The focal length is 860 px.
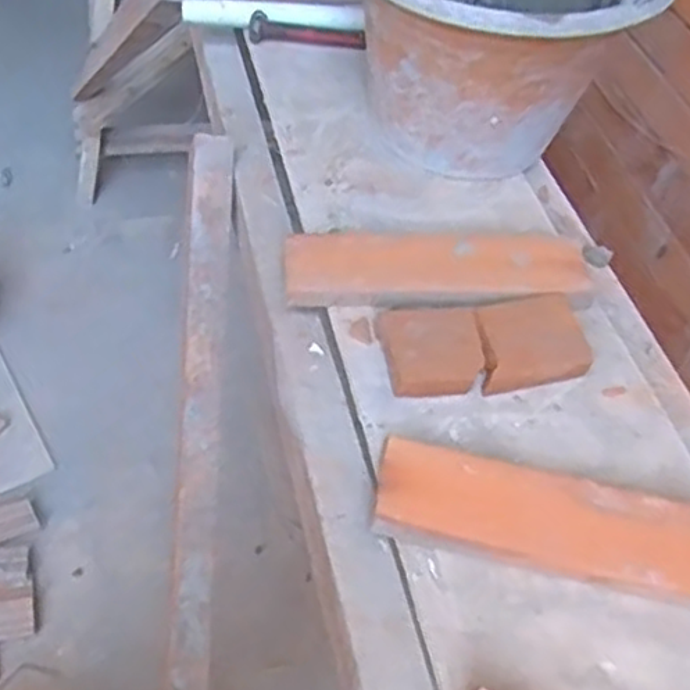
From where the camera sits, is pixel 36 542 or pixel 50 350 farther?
pixel 50 350

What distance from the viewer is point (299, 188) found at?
0.697 metres

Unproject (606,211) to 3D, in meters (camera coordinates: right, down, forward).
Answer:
(0.337, -0.173, 1.122)

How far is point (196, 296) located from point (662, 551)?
411mm

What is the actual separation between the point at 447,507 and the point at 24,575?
1.139m

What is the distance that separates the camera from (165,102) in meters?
1.975

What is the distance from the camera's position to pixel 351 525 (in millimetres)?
523

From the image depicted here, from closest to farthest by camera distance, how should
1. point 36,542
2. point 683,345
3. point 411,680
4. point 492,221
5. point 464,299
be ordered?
1. point 411,680
2. point 464,299
3. point 492,221
4. point 683,345
5. point 36,542

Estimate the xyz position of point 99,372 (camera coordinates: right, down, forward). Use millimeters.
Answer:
(-599, 67, 2077)

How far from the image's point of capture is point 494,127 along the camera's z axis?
669mm

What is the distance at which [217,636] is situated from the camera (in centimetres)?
143.8

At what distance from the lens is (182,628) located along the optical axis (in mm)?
733

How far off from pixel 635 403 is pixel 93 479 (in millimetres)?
1173

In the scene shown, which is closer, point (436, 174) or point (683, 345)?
point (436, 174)

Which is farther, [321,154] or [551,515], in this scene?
[321,154]

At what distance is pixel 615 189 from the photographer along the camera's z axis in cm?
110.6

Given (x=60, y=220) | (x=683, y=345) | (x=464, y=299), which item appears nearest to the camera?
(x=464, y=299)

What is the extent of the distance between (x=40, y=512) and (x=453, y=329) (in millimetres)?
1140

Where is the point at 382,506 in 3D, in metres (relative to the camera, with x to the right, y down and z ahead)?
(0.021, 0.091, 0.497)

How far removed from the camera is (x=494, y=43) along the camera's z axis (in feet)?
1.943

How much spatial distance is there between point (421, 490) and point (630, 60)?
722 mm

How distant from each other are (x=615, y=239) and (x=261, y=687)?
0.882 m

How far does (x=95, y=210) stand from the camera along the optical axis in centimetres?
202.1
